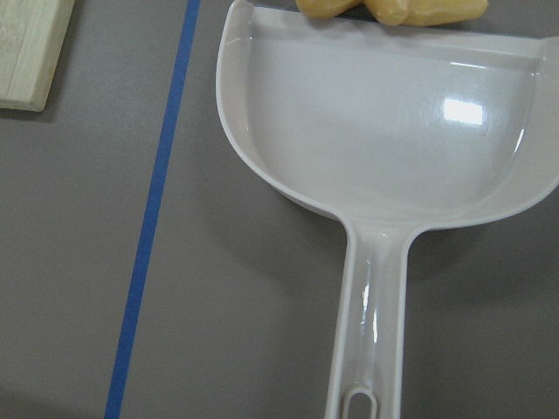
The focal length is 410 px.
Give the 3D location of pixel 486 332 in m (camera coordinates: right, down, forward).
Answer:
(0.130, 0.076, 0.257)

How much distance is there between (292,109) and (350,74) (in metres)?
0.050

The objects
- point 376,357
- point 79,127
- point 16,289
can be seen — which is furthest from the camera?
point 79,127

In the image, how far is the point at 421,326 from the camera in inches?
10.23

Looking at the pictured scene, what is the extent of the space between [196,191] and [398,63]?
172 millimetres

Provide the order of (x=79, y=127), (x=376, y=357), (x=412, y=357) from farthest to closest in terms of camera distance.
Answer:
(x=79, y=127) > (x=412, y=357) > (x=376, y=357)

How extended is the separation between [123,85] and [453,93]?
0.242 meters

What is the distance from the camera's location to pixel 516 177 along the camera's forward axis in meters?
0.264

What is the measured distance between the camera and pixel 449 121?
28.4 centimetres

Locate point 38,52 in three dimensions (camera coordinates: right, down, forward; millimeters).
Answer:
(-180, -119, 302)

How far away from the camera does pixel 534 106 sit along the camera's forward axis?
0.280 m

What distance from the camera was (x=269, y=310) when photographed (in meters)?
0.268

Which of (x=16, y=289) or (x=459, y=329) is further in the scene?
(x=16, y=289)

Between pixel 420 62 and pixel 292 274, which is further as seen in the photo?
pixel 420 62

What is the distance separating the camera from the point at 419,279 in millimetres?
265

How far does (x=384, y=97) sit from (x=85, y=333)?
0.263 m

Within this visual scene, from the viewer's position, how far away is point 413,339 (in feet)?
0.849

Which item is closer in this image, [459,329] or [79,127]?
[459,329]

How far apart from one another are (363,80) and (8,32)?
27.1 cm

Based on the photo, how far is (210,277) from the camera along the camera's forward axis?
27.4 cm

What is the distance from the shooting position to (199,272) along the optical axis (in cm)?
27.5

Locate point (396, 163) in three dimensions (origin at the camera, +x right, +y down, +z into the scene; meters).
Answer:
(0.080, -0.033, 0.281)

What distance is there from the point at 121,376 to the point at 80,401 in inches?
1.22
